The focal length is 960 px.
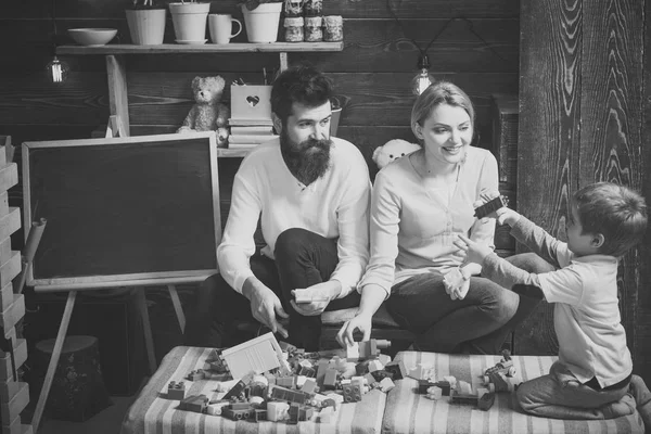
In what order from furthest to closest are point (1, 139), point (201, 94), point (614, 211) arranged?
1. point (201, 94)
2. point (1, 139)
3. point (614, 211)

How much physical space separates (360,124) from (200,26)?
72cm

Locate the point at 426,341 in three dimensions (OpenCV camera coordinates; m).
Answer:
(0.30, 0.37, 2.89)

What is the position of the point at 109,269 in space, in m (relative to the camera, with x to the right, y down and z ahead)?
(-0.74, 0.18, 3.29)

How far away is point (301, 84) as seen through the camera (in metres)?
2.94

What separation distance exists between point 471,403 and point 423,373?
196mm

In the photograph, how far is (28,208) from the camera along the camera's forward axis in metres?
3.24

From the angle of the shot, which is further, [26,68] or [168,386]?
[26,68]

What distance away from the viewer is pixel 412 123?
2914 millimetres

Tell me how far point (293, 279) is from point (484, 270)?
61 centimetres

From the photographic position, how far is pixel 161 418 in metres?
2.45

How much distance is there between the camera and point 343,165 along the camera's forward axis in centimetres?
307

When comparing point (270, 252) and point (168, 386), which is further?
point (270, 252)

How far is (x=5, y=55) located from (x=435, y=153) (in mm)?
1912

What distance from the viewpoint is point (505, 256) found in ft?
10.9

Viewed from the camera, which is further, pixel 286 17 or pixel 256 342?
pixel 286 17

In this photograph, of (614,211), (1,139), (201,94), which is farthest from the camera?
(201,94)

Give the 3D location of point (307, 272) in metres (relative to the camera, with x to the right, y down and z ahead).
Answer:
(-0.05, 0.17, 2.87)

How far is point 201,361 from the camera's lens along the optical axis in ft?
9.18

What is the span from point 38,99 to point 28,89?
0.05m

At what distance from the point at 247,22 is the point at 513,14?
980 mm

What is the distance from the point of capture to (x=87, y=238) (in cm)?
328

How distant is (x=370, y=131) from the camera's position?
12.3 feet
